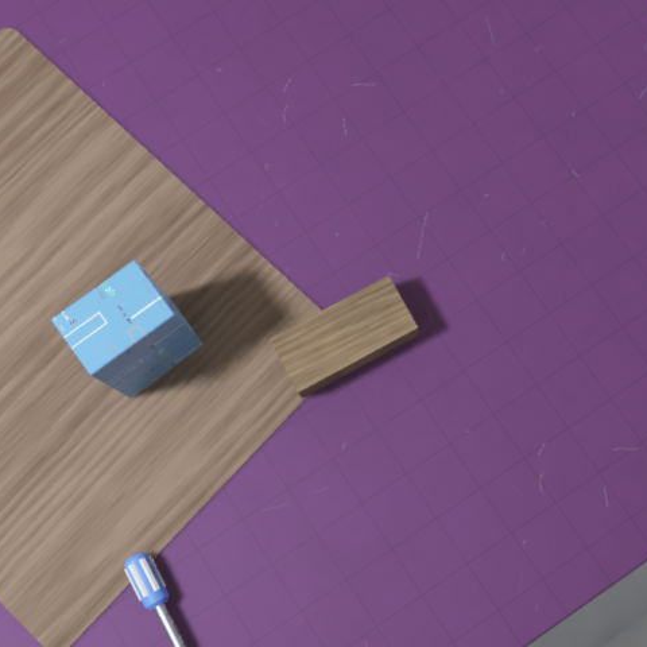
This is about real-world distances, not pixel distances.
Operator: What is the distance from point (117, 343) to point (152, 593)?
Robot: 19.0 cm
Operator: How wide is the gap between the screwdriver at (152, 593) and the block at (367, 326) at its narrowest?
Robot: 15.9 cm
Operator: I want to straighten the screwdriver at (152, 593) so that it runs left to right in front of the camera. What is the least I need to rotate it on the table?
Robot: 61°
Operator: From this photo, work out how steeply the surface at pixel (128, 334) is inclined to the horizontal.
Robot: 1°
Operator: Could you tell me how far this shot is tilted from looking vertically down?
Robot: 12°
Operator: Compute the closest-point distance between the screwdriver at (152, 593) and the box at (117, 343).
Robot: 11.6 cm
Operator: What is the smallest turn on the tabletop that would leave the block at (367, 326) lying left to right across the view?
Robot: 28°
